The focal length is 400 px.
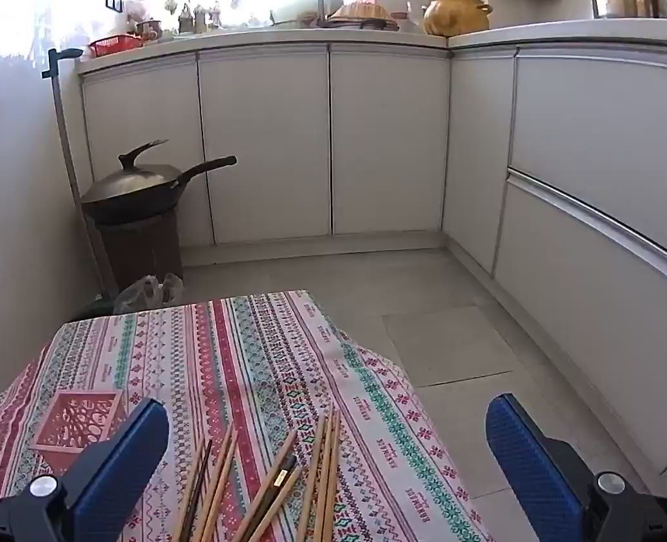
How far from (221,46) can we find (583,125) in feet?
3.278

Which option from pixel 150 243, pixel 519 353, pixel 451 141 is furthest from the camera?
pixel 451 141

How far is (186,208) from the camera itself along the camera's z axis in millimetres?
1235

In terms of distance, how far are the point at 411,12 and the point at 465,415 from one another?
1.491 meters

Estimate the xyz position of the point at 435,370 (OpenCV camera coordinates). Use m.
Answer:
(0.236, 0.226, 0.867)

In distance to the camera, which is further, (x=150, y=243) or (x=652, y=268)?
(x=150, y=243)

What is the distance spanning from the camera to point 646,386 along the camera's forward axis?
1.673 ft

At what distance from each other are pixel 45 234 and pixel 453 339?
110.2cm

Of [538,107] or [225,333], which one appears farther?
[538,107]

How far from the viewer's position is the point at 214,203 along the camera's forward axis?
1247 mm

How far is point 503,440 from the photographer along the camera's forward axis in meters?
0.096

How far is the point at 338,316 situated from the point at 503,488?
2.088 feet

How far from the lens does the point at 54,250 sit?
88.1 cm

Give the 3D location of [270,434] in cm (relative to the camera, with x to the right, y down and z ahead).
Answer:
(-6.7, 17.4, 39.2)

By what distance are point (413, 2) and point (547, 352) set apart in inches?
61.49

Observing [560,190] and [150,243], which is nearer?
[560,190]

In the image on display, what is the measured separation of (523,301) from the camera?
0.926 meters

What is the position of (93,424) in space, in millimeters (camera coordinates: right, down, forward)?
(-232, 145, 310)

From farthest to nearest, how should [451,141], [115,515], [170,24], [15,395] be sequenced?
1. [170,24]
2. [451,141]
3. [15,395]
4. [115,515]

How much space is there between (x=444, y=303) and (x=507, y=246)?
262 millimetres

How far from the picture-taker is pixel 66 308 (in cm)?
91.9

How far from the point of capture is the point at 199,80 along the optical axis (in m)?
1.064

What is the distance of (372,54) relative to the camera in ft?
3.641
